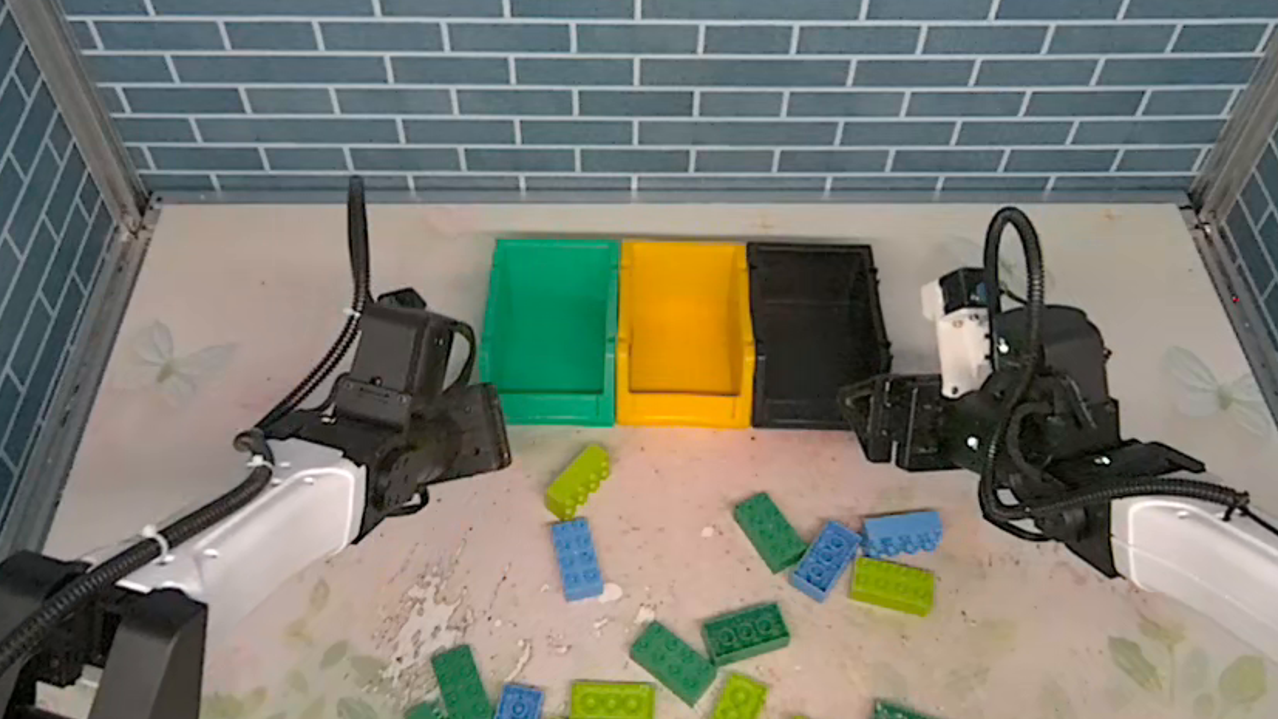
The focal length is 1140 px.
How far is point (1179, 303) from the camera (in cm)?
116.4
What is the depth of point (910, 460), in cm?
81.5
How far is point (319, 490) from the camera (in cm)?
61.5
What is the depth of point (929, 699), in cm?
89.8
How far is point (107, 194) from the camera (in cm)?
123.4
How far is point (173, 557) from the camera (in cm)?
51.2
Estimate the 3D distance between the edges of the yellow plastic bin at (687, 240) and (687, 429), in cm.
19.2
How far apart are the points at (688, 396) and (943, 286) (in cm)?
27.4
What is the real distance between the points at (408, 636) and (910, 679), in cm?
40.4
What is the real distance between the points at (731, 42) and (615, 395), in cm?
36.9
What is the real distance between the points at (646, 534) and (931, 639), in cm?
24.9
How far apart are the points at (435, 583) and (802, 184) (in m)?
0.597
